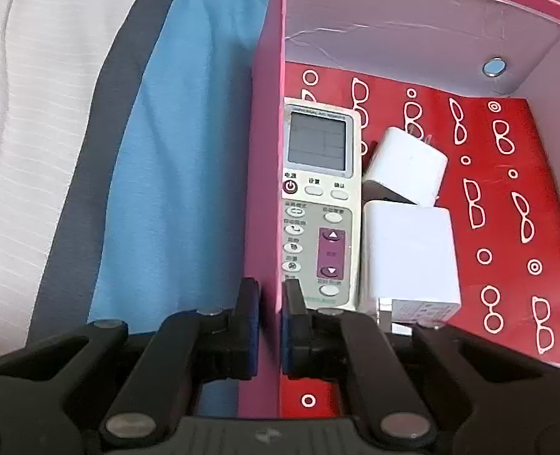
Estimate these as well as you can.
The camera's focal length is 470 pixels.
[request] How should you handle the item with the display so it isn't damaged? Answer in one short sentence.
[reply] Grip it gently by its long sides and avoid pressing on the screen or buttons.
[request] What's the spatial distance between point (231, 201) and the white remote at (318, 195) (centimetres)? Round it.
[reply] About 5 centimetres.
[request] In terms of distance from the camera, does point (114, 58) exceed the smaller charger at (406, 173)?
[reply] yes
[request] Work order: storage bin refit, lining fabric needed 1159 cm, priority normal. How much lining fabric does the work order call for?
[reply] 1159 cm
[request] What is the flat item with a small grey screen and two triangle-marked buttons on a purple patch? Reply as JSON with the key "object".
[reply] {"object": "remote control"}
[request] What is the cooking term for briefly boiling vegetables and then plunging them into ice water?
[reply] Blanching
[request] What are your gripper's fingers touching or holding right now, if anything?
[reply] The pink box's side wall
